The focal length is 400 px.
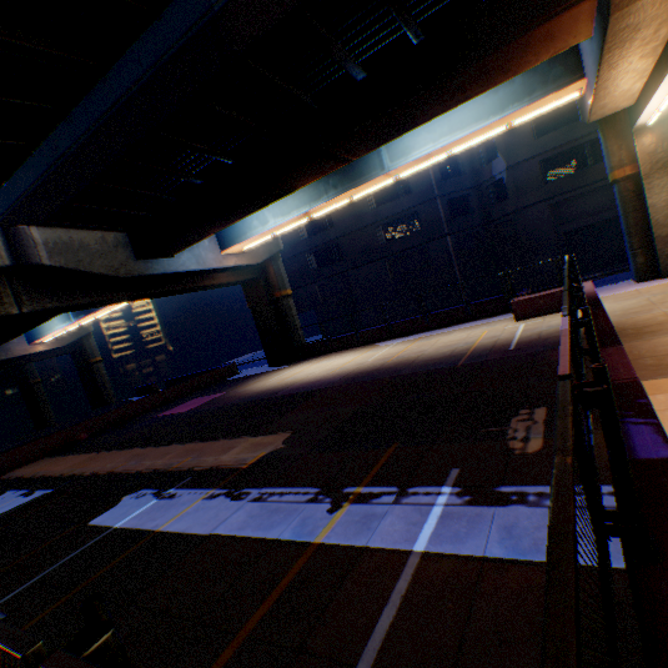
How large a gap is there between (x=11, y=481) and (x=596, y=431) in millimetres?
20508

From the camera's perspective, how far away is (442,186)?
31816 millimetres

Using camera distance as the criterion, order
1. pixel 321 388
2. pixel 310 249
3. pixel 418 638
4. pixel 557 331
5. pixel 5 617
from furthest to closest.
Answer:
pixel 310 249
pixel 321 388
pixel 557 331
pixel 5 617
pixel 418 638

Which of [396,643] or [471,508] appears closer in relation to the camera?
[396,643]

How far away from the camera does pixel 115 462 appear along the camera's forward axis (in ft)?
45.4

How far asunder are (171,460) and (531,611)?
10916 millimetres

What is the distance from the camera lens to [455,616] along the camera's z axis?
3596mm

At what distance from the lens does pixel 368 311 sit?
120 ft

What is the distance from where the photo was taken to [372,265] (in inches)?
1392

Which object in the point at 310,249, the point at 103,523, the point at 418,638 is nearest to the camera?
the point at 418,638

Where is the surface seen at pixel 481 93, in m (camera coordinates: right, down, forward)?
(4.29, -6.99, 12.09)

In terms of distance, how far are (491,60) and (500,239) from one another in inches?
936

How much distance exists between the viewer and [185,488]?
9092 millimetres

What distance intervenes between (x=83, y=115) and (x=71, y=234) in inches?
205

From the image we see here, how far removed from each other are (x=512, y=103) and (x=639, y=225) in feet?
26.4

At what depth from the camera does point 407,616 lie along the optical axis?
375cm

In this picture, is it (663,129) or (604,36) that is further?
(663,129)

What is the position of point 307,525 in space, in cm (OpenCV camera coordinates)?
(-40, 292, 594)

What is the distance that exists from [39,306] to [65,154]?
604cm

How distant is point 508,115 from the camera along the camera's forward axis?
14868 millimetres

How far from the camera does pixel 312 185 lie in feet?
62.9

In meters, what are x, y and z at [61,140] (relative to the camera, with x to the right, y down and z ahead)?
(-8.95, -6.31, 13.35)

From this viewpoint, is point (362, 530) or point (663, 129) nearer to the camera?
point (362, 530)
